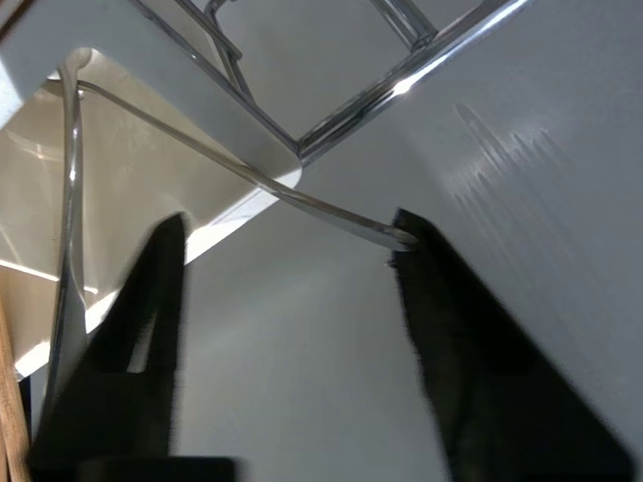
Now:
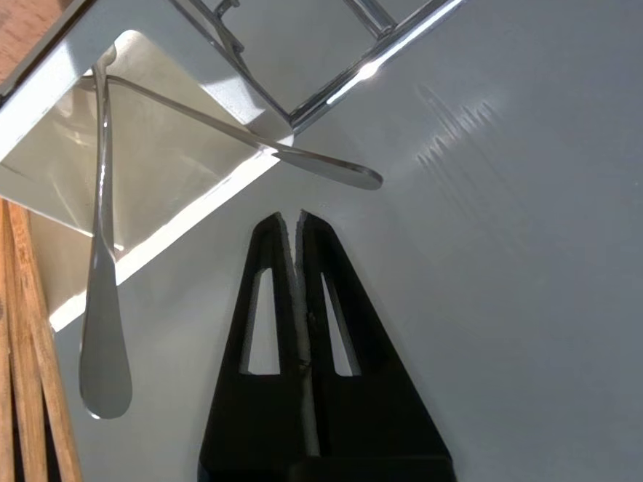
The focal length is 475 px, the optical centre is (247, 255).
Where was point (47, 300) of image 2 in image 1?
[12, 346]
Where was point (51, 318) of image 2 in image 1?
[16, 365]
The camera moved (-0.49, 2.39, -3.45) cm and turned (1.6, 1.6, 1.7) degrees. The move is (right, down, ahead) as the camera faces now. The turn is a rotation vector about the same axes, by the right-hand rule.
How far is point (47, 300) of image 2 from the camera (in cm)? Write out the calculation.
Same point in image 1: (12, 346)
Lens distortion: small
Corrected for the turn = (12, 346) rotated by (-1.6, -1.6, -1.7) degrees = (-3, 369)
Parallax in y = 369 - 300 = 69 px
Pixels from centre = 369 - 255 = 114 px
Depth = (focal length × move down - pixels from centre × move ahead) / parallax = (475 × 2.39 - 114 × (-3.45)) / 69 = (1135.25 - (-393.3)) / 69 = 1528.55 / 69 = 22.2 cm
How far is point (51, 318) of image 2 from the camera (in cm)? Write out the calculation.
Same point in image 1: (16, 365)
Lens distortion: small
Corrected for the turn = (16, 365) rotated by (-1.6, -1.6, -1.7) degrees = (1, 388)
Parallax in y = 388 - 318 = 70 px
Pixels from centre = 388 - 255 = 133 px
Depth = (focal length × move down - pixels from centre × move ahead) / parallax = (475 × 2.39 - 133 × (-3.45)) / 70 = (1135.25 - (-458.85)) / 70 = 1594.1 / 70 = 22.8 cm
